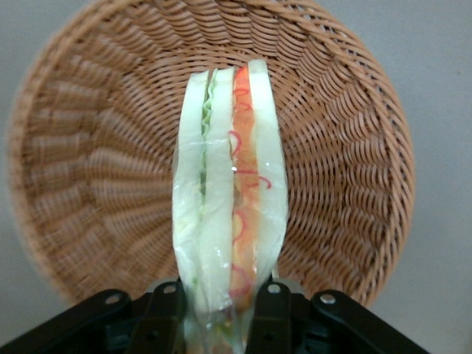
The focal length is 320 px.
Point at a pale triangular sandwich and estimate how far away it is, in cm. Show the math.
Position in the image: (229, 200)
Endpoints: (172, 206), (287, 206)
Apparent span = 287 - 172 = 115 px
Physical span: about 5.1 cm
Depth = focal length * physical span / apparent span = 320 * 5.1 / 115 = 14.2 cm
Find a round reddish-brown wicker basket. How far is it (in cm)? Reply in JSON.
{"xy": [90, 167], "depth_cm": 26.9}
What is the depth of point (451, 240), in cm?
27.7
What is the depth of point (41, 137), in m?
0.23
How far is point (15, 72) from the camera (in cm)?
26.9
